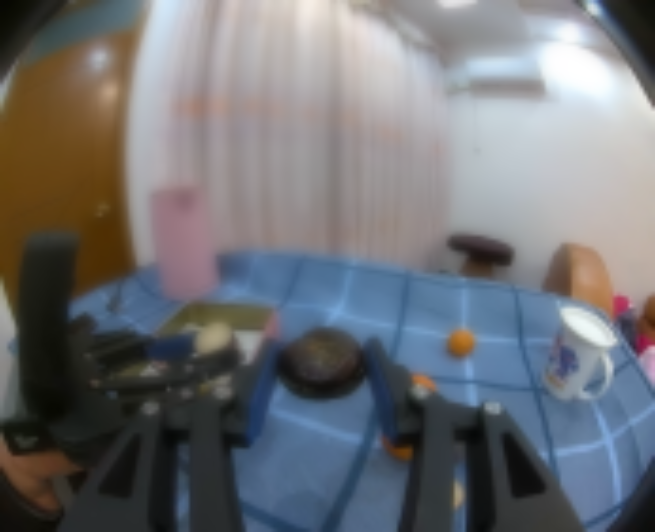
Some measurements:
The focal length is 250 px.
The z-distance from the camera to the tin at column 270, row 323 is 29.3 centimeters.
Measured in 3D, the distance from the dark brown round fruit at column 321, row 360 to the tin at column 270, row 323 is 20.1 centimeters.
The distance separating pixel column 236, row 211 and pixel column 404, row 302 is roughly 98.8 centimeters.
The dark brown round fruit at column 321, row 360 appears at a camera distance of 10.5 centimeters.
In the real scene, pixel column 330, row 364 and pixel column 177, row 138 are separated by 114.1 centimeters, point to point.
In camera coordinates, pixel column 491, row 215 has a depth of 207.0 centimeters.
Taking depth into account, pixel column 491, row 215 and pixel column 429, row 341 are 236.5 centimeters apart.
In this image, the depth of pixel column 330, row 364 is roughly 10.2 centimeters.
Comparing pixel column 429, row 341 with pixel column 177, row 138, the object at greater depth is pixel column 177, row 138.
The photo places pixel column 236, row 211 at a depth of 114.3 centimeters.
